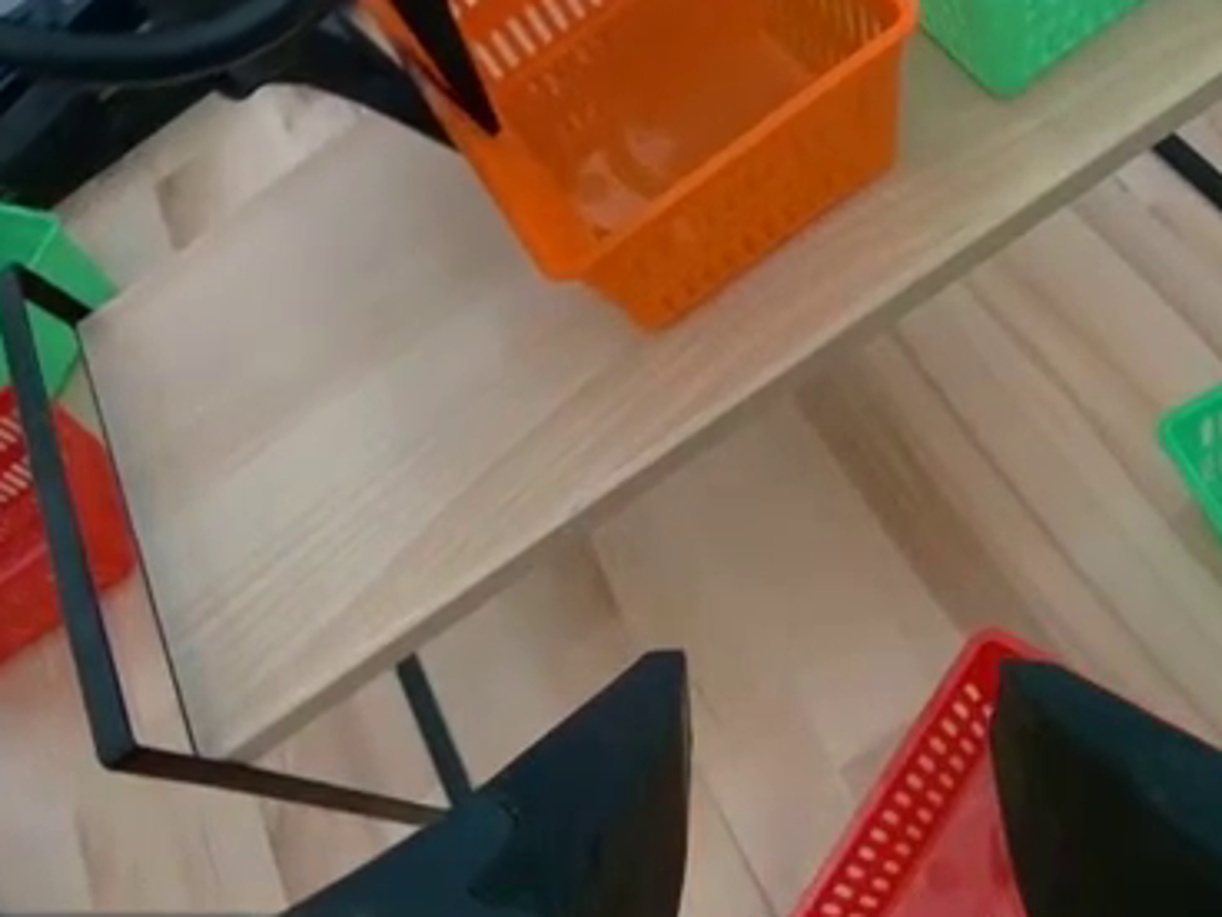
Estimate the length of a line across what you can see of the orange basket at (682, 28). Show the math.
Actual size ≈ 13.3 cm
Edges: (439, 112), (898, 112)
Apparent size = 898 - 439 = 459 px
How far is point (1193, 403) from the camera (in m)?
0.36
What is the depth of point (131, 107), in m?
0.66
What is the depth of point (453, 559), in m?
0.32
